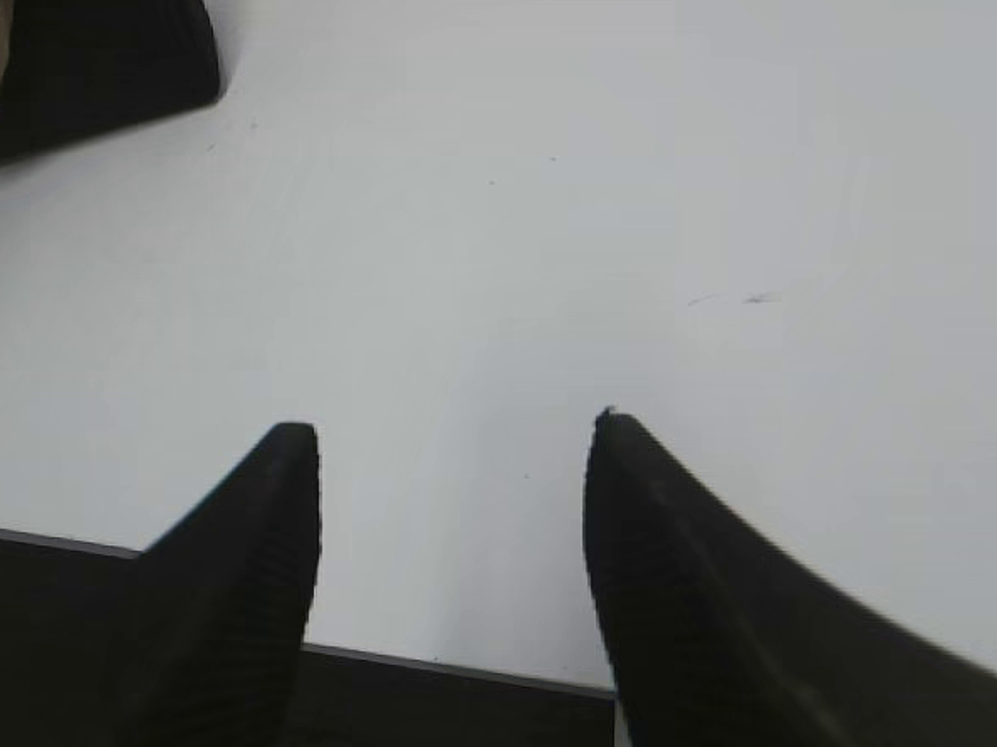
In the gripper's forward direction, the gap from the tips to the bag located at (x=76, y=44) measures 33.5 centimeters.
In the left-right direction, the bag located at (x=76, y=44) is displaced from the claw by 18.1 centimeters to the left.
In the eye-in-hand camera, the up/down gap between the gripper's aim and the bag located at (x=76, y=44) is 2.4 centimeters up.
